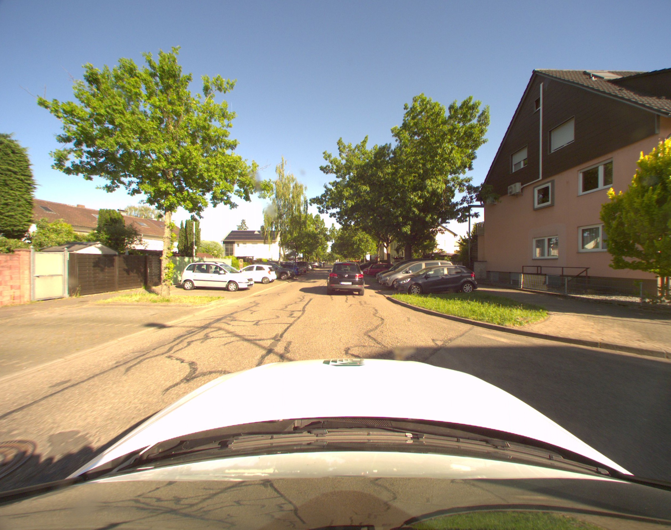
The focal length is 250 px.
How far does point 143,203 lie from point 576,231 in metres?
20.9

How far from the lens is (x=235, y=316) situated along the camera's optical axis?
777 cm

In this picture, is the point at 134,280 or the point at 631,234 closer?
the point at 631,234

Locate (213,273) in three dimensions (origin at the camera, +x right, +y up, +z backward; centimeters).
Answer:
(-769, -60, -1530)

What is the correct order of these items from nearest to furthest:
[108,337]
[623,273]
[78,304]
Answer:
[108,337] < [78,304] < [623,273]

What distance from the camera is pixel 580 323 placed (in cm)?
609

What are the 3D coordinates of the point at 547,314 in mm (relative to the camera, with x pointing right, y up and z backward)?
(5711, -1386, -6932)

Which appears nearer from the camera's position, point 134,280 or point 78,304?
point 78,304

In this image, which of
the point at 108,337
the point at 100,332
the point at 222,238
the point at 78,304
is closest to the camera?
the point at 108,337

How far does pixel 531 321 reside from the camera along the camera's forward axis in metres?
6.29

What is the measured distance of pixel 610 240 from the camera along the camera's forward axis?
27.5ft

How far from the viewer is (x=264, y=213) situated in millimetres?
27741

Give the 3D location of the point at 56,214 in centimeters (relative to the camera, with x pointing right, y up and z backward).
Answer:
(-3092, 526, -2733)

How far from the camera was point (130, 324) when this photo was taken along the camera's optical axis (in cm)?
688

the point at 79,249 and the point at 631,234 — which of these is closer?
the point at 631,234

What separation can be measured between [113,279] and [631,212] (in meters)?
20.8

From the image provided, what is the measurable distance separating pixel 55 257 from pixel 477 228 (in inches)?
1042

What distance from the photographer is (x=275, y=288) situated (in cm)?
1775

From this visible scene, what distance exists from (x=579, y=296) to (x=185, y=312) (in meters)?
14.4

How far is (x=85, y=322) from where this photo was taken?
692 centimetres

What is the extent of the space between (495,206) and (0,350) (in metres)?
24.2

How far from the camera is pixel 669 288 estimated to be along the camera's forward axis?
24.8ft

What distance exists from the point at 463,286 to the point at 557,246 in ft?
23.2
